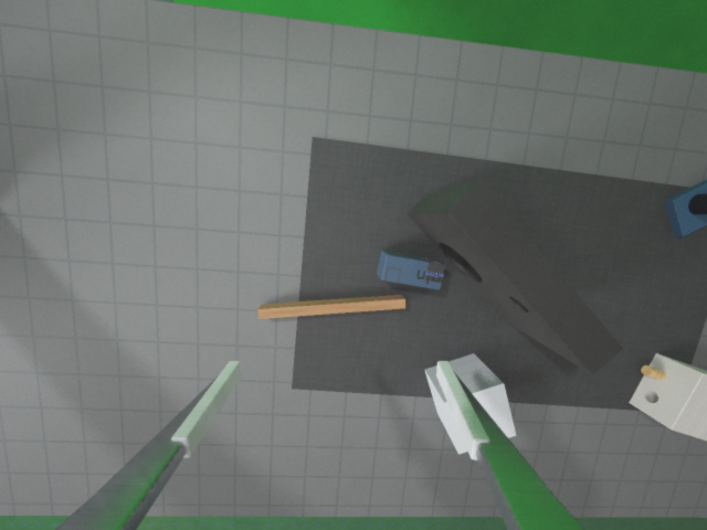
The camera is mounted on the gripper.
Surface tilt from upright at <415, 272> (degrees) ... 90
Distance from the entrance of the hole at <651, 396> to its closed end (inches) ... 0.5
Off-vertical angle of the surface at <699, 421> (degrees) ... 90
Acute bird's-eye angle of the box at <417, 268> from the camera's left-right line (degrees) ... 11
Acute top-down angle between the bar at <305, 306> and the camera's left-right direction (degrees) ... 3
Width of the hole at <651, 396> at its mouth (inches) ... 0.5
